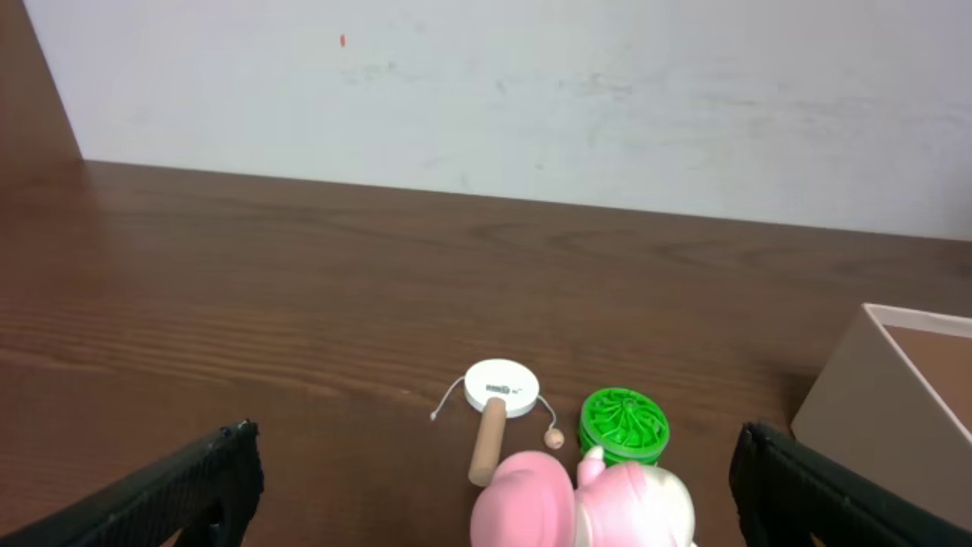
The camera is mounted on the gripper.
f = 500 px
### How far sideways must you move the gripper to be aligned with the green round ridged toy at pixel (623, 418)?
From here, 7.9 centimeters to the right.

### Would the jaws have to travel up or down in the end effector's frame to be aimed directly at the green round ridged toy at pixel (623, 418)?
To aim directly at the green round ridged toy at pixel (623, 418), the end effector must shift, in its own frame, down.

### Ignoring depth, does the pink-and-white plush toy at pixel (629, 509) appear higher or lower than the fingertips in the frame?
The pink-and-white plush toy at pixel (629, 509) is lower in the frame.

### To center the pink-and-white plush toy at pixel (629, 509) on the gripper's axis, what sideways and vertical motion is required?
Move the gripper 6.4 centimeters to the right and 12.2 centimeters down.

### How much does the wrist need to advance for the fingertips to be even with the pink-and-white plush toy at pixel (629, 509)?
Around 8.3 centimeters forward.

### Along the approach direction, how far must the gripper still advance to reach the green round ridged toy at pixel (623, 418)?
Around 15.4 centimeters to go.

